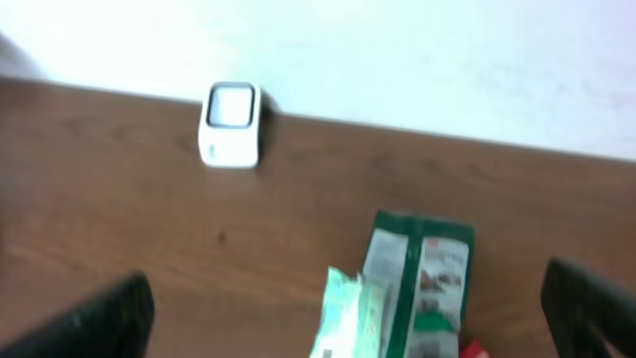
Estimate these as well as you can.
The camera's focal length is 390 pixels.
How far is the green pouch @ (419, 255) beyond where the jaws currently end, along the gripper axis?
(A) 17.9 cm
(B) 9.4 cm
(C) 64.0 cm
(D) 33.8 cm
(D) 33.8 cm
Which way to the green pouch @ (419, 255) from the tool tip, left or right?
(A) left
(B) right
(B) right
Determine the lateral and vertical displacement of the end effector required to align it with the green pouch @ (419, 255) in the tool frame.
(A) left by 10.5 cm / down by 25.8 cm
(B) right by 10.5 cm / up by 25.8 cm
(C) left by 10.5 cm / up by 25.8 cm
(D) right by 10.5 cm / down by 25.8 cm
(D) right by 10.5 cm / down by 25.8 cm
